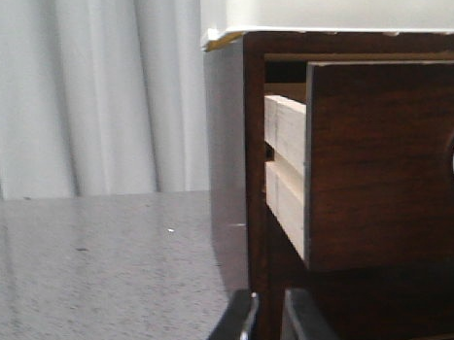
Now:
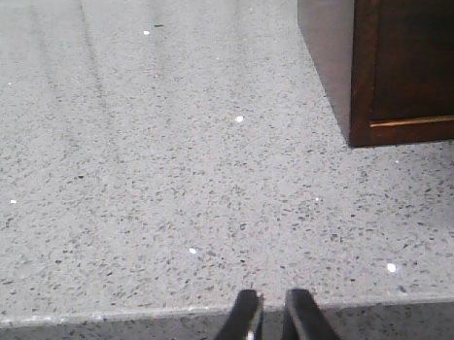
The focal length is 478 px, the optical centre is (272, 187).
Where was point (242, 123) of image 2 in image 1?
out of view
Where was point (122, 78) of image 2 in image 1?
[40, 310]
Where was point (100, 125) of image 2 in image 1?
out of view
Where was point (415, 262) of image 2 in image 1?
out of view
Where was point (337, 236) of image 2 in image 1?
out of view
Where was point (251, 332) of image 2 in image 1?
on the gripper
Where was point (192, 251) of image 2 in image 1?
out of view
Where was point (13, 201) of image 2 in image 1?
out of view
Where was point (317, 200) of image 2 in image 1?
out of view
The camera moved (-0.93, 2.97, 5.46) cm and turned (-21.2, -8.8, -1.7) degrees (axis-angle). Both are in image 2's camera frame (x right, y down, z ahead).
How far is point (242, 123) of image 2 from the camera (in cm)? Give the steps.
Same point in image 1: out of view, so can't triangulate
Estimated depth ≈ 32.1 cm
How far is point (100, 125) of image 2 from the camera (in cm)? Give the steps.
Same point in image 1: out of view, so can't triangulate
Estimated depth ≈ 33.4 cm
